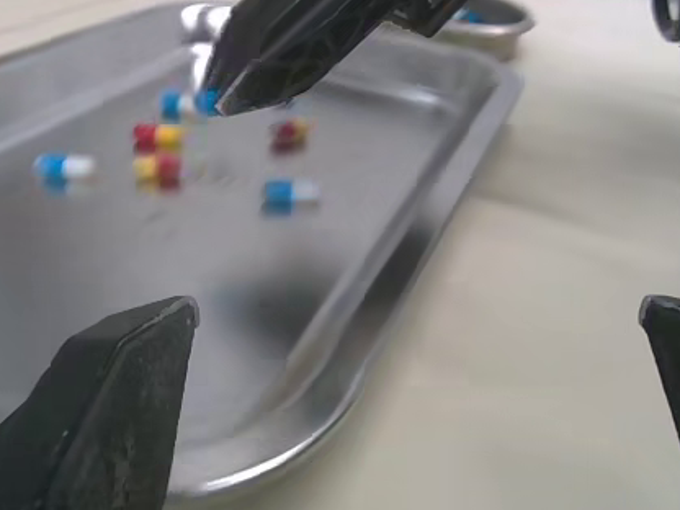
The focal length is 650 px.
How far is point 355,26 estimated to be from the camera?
20.2cm

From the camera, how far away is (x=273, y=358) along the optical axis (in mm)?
183

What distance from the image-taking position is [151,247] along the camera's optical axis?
22.2cm

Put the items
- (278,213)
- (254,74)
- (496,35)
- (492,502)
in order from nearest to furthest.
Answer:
(492,502) → (254,74) → (278,213) → (496,35)

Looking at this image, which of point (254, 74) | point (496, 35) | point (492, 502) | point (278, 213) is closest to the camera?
point (492, 502)

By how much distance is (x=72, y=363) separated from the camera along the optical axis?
73 mm

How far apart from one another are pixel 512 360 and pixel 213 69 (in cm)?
13.4

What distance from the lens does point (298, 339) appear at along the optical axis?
0.189 m

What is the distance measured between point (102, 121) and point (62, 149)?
3.0 centimetres

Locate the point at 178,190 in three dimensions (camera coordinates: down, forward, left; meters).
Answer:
(-0.025, 0.254, 0.063)

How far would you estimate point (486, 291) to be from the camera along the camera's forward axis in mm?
224

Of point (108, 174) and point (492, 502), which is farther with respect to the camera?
point (108, 174)

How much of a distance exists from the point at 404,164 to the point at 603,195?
0.304 feet

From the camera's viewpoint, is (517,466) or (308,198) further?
(308,198)

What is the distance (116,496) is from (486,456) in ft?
0.371

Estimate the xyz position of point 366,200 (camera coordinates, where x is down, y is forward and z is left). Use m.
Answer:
(-0.022, 0.258, -0.011)

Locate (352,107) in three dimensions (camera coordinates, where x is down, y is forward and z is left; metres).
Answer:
(-0.076, 0.331, -0.007)

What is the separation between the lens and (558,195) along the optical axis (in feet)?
0.935

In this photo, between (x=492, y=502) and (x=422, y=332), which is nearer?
(x=492, y=502)

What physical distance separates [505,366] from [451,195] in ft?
0.193

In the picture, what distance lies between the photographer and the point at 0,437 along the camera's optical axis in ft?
0.209

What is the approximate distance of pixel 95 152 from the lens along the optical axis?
273 millimetres

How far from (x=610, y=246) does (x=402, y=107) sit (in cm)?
13.4
